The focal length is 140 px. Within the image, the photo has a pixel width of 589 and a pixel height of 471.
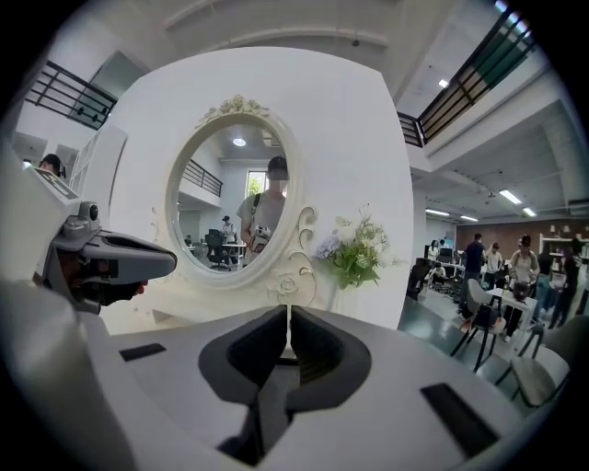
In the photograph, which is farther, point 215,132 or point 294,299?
point 215,132

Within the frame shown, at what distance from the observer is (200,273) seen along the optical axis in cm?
41.0

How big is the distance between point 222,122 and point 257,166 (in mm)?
252

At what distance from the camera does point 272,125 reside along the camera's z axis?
381 mm

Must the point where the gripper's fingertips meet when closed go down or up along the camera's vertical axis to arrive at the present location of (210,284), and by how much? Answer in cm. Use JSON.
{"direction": "down", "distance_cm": 9.7}

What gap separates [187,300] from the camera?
0.386 m

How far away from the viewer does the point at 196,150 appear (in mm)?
448

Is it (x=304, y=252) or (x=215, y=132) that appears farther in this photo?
(x=215, y=132)

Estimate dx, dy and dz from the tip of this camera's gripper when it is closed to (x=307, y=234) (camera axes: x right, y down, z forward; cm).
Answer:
(5.5, -6.4, 28.0)

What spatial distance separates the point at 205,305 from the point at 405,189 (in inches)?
31.37

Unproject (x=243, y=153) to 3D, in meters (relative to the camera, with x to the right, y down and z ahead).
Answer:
(-0.173, -0.312, 0.447)

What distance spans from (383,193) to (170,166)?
2.578 feet

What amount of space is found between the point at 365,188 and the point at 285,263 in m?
0.346

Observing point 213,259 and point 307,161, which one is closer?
point 307,161

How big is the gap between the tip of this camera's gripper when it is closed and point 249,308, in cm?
35.6

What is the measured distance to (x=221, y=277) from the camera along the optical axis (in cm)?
40.2

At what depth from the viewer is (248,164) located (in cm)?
44.5

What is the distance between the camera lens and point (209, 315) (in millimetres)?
334

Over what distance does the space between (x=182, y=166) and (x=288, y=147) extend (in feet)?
1.419

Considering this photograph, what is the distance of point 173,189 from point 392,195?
31.92 inches

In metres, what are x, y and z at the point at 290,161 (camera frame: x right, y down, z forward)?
(-0.001, -0.227, 0.379)

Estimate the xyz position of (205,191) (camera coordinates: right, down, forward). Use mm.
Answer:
(-319, -175, 460)

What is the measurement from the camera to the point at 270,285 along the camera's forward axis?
397 mm

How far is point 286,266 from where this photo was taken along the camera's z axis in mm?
392

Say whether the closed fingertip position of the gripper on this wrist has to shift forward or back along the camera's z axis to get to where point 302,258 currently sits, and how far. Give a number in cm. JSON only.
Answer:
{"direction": "forward", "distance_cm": 28.3}
